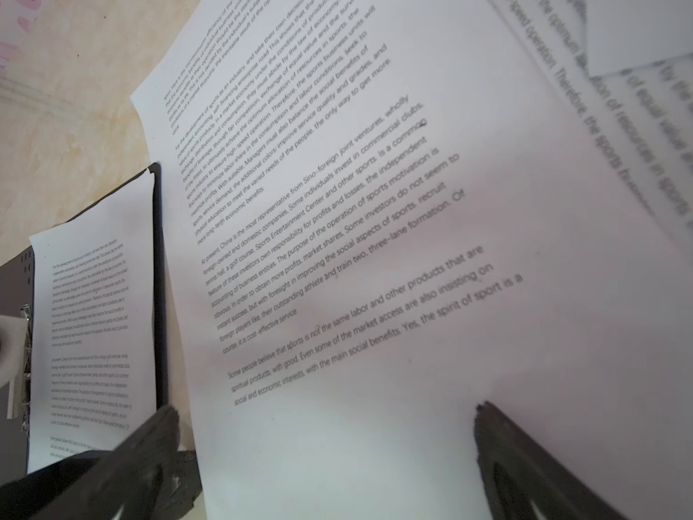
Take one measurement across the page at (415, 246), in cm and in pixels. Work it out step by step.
Actual size ≈ 23.1 cm
Edges: (167, 247), (673, 246)
Apparent size = √((673 − 167)² + (247 − 246)²) = 506 px
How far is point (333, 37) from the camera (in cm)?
14.5
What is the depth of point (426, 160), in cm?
11.7
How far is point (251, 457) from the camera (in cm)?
15.0
